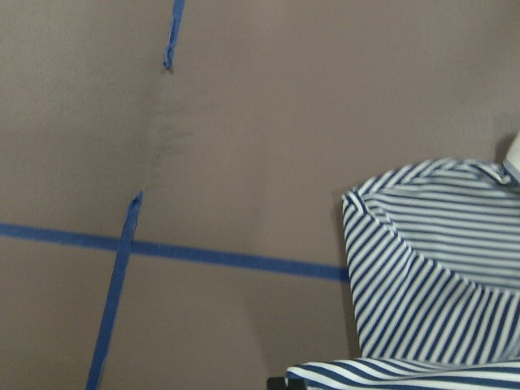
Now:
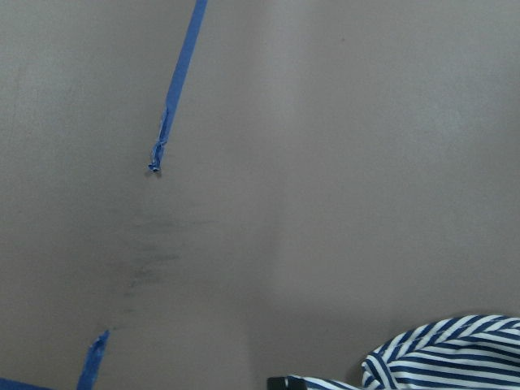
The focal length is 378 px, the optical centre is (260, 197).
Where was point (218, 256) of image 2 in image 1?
[224, 130]
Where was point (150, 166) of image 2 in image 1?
[164, 65]
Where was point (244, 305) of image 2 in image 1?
[247, 166]
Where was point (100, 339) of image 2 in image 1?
[136, 197]
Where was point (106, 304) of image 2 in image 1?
[138, 172]
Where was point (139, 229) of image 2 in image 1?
[159, 114]
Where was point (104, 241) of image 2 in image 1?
[132, 126]
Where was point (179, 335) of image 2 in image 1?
[197, 190]
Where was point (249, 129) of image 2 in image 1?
[244, 29]
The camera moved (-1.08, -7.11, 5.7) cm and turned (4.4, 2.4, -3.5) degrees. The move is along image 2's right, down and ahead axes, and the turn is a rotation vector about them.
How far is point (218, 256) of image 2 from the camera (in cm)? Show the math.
Match in image 1: (224, 130)
Lens distortion: small
Without the rotation = (224, 130) rotated by (-4.4, -2.4, 3.5) degrees = (212, 157)
Disparity in y = 157 - 256 = -99 px
Pixels from centre = 157 - 197 = -40 px
Depth = (focal length * move down - pixels from centre * move ahead) / disparity = (378 * (-7.11) - (-40) * 5.7) / (-99) = (-2687.58 - (-228)) / (-99) = -2459.58 / (-99) = 24.8 cm
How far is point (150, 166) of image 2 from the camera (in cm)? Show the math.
Match in image 1: (164, 65)
Lens distortion: small
Without the rotation = (164, 65) rotated by (-4.4, -2.4, 3.5) degrees = (157, 90)
Disparity in y = 90 - 166 = -76 px
Pixels from centre = 90 - 197 = -107 px
Depth = (focal length * move down - pixels from centre * move ahead) / disparity = (378 * (-7.11) - (-107) * 5.7) / (-76) = (-2687.58 - (-609.9)) / (-76) = -2077.68 / (-76) = 27.3 cm
